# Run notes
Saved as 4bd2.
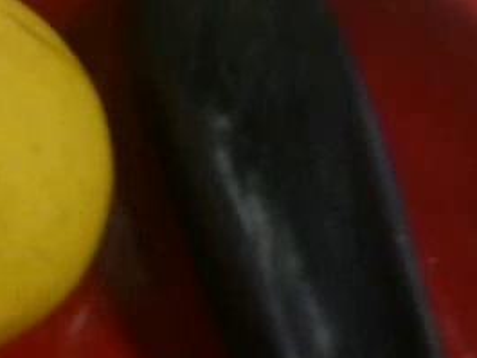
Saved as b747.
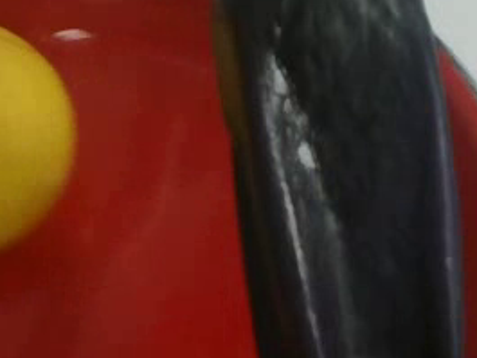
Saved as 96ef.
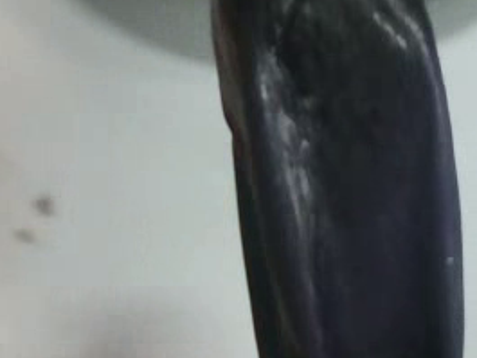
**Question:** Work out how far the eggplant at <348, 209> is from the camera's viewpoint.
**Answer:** 16.1 centimetres

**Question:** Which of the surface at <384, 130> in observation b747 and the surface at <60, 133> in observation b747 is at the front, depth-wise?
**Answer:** The surface at <384, 130> in observation b747

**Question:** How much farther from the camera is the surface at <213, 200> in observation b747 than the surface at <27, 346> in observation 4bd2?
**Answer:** 12.9 centimetres

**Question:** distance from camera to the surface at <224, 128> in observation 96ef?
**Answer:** 36.4 centimetres

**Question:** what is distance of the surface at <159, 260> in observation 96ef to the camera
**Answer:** 35.4 centimetres

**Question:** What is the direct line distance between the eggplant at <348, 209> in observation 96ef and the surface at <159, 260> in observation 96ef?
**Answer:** 20.0 centimetres

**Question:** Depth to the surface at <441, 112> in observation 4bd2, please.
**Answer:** 23.5 centimetres

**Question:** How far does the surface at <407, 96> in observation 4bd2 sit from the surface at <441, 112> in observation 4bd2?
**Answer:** 0.8 centimetres

